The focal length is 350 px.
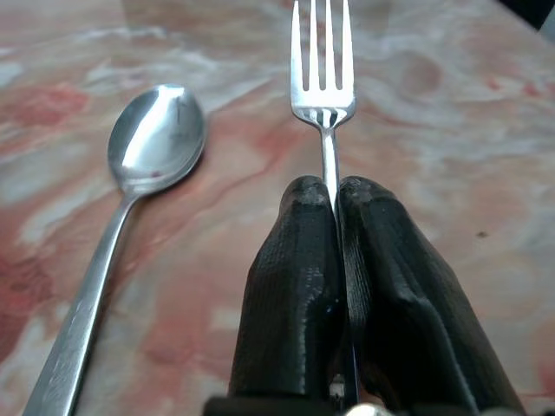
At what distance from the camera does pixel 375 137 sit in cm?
15.9

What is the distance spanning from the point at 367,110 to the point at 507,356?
0.116m

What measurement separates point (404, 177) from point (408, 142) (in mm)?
23

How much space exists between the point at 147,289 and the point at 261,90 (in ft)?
0.378

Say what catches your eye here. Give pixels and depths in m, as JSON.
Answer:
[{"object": "fork", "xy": [323, 100], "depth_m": 0.157}]

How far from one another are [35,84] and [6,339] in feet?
0.477

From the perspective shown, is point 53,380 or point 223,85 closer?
point 53,380

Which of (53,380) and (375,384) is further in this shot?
(53,380)

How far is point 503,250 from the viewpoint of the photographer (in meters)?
0.124

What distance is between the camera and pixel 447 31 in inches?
10.71

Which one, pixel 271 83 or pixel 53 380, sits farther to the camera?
pixel 271 83

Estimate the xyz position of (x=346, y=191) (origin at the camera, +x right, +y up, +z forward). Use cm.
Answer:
(1.6, 0.2, 7.7)

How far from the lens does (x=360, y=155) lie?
150mm

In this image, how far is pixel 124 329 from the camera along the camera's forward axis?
10.5 cm

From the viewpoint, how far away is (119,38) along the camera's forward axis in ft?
0.765

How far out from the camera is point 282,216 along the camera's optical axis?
78 mm

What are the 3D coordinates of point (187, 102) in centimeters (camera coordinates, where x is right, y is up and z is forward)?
(-4.8, 5.5, 19.1)

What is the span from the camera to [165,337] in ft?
0.342
